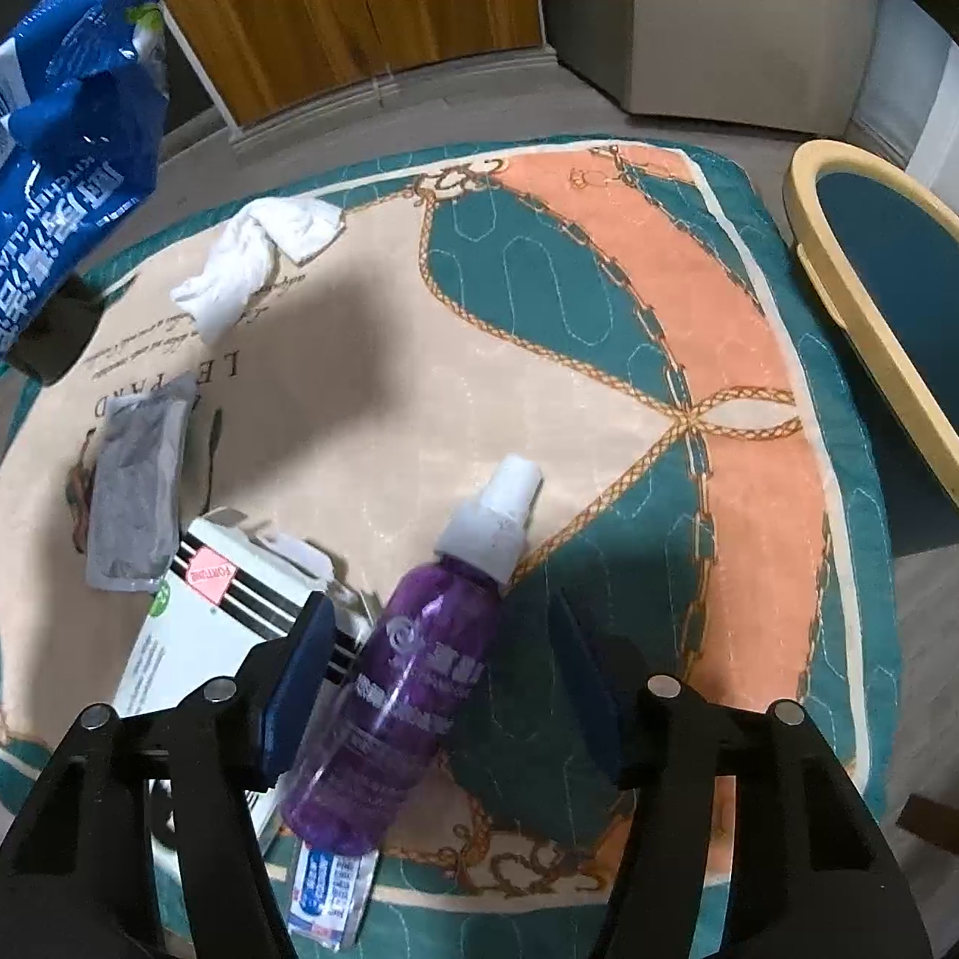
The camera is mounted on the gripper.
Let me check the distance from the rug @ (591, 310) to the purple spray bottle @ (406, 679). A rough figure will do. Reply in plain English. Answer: Somewhere around 6 inches.
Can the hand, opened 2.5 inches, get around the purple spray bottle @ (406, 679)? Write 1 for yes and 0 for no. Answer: 1
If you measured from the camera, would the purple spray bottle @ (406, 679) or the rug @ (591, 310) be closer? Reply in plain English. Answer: The purple spray bottle is the nearer one.
